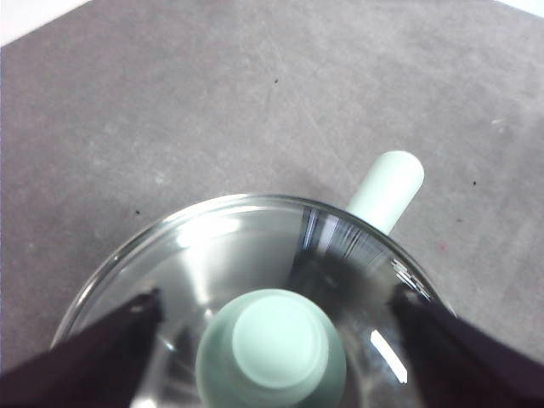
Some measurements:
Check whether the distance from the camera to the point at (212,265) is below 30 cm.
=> yep
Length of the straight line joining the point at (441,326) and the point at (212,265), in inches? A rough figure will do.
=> Around 4 in.
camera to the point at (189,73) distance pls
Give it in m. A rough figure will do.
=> Around 0.45 m.
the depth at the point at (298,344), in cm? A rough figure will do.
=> It's 11 cm away.
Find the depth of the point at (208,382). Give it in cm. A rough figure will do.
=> Around 12 cm.
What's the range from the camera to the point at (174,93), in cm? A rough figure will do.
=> Close to 43 cm.
